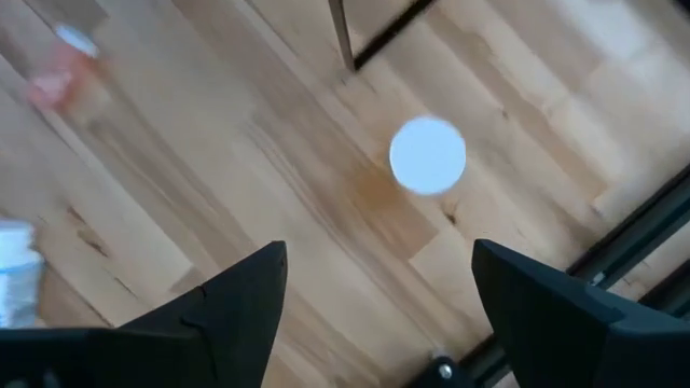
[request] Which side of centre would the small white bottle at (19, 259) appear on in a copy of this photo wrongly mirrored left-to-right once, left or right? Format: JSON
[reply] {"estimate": "right"}
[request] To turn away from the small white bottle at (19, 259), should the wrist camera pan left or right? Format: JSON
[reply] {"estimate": "right"}
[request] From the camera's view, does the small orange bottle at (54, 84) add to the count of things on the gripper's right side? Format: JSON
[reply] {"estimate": "no"}
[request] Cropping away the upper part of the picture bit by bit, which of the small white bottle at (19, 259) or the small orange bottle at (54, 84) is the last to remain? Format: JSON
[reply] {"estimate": "the small white bottle"}
